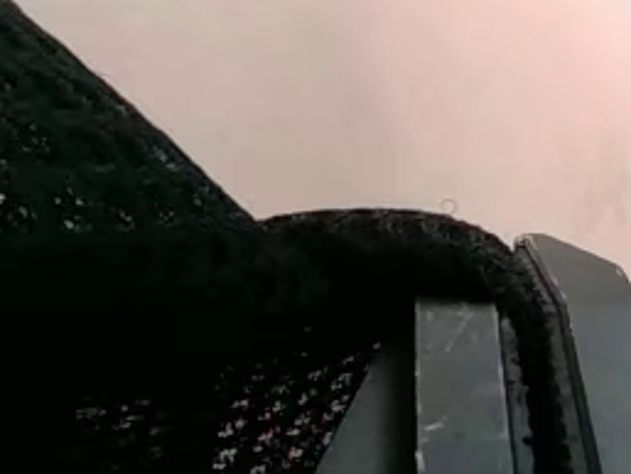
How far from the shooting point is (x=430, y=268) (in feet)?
0.260

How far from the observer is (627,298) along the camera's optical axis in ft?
0.243

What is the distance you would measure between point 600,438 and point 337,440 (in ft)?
0.055

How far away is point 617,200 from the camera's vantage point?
525 mm

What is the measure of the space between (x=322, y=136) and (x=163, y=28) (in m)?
0.070

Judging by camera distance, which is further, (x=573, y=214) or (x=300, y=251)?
(x=573, y=214)

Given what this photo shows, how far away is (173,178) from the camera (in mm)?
94

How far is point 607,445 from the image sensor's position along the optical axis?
60 mm

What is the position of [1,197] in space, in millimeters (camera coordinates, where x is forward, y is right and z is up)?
(80, -25, 3)

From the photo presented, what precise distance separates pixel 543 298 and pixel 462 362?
1.1 cm

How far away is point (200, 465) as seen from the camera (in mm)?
91

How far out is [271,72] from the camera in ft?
0.909

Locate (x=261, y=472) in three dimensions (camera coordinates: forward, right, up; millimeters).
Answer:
(91, -5, -22)

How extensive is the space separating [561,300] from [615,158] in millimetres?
483

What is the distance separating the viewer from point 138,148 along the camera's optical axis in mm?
93

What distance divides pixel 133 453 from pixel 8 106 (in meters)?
0.033

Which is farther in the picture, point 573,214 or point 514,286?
point 573,214

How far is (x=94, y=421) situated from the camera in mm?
89

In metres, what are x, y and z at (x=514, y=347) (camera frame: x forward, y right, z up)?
(0.071, 0.015, -0.008)

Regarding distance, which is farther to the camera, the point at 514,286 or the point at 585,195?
the point at 585,195
